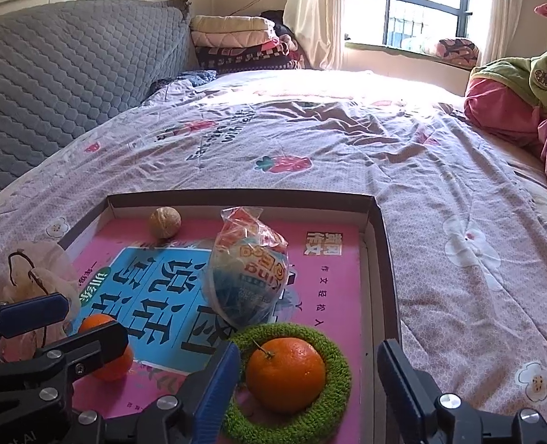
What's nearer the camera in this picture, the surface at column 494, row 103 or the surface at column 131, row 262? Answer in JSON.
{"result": "surface at column 131, row 262"}
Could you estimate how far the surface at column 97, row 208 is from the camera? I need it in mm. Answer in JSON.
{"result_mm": 296}
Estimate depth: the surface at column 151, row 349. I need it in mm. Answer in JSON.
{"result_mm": 163}
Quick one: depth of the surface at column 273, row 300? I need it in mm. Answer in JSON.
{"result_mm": 165}
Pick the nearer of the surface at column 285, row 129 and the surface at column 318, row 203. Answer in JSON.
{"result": "surface at column 318, row 203"}
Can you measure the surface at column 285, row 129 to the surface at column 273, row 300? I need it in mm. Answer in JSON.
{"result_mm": 408}
